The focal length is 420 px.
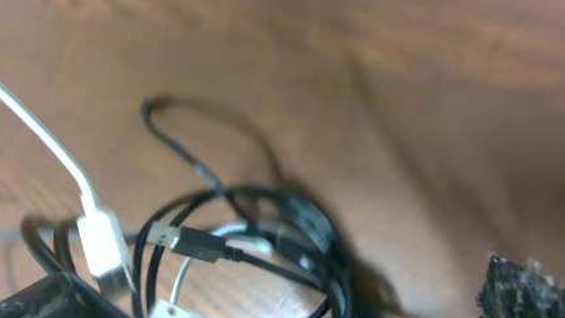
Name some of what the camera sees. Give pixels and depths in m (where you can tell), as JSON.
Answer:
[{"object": "white plug", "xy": [102, 246], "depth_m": 0.109}, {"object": "black cables", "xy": [303, 251]}]

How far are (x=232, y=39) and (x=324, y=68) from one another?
0.249 ft

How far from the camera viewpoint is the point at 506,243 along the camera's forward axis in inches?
7.02

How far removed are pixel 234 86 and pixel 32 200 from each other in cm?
20.7

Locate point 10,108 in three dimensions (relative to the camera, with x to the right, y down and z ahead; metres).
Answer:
(-0.263, -0.049, 0.393)

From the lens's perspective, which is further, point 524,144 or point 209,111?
point 209,111

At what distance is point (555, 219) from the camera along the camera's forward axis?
17.2 centimetres

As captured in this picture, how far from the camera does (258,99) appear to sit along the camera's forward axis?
10.16 inches

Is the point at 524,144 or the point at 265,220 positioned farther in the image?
the point at 265,220

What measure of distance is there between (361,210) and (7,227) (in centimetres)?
30.7

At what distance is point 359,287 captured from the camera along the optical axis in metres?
0.201

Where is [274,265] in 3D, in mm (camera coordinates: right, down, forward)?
(-4, 57, 224)

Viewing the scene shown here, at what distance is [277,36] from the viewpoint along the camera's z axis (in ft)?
0.866

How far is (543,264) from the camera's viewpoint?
0.559 feet

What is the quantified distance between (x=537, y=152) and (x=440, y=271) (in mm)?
66

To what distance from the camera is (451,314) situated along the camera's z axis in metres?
0.180

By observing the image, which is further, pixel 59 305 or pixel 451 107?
pixel 451 107

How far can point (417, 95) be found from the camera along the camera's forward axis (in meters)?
0.213
